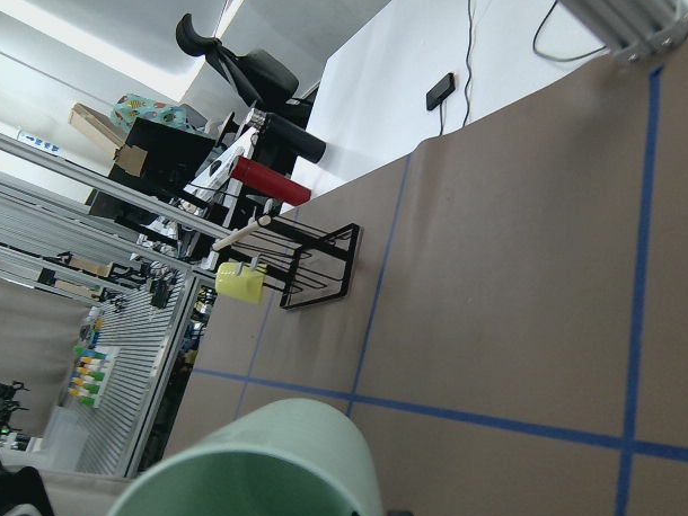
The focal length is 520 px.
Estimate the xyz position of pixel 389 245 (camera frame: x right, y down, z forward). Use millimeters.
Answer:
(55, -16, 631)

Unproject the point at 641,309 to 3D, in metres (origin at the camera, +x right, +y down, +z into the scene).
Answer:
(0.232, 0.040, 0.408)

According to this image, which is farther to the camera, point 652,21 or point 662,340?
point 652,21

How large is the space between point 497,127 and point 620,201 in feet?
0.640

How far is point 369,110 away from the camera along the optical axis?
104.1 cm

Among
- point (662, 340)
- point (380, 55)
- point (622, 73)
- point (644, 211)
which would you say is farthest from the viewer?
point (380, 55)

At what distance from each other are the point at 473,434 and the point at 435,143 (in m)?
0.387

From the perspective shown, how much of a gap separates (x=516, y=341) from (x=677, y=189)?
0.189m

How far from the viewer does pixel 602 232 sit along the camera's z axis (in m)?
0.465

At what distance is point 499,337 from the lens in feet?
1.535

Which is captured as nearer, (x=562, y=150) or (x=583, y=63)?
(x=562, y=150)

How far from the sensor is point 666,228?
17.08 inches

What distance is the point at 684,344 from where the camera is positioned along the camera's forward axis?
379 millimetres

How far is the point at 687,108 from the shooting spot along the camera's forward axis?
0.484 meters

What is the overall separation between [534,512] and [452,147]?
1.403 feet

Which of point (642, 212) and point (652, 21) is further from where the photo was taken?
point (652, 21)

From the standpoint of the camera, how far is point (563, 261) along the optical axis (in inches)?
18.59

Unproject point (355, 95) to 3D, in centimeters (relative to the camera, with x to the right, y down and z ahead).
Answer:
(2.5, -34.4, 109.8)

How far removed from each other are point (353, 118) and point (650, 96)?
622 mm

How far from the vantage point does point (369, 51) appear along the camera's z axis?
3.835ft

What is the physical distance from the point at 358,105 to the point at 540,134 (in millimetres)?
560

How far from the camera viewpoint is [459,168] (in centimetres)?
62.3

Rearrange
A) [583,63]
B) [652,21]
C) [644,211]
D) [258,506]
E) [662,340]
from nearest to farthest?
[258,506], [662,340], [644,211], [652,21], [583,63]
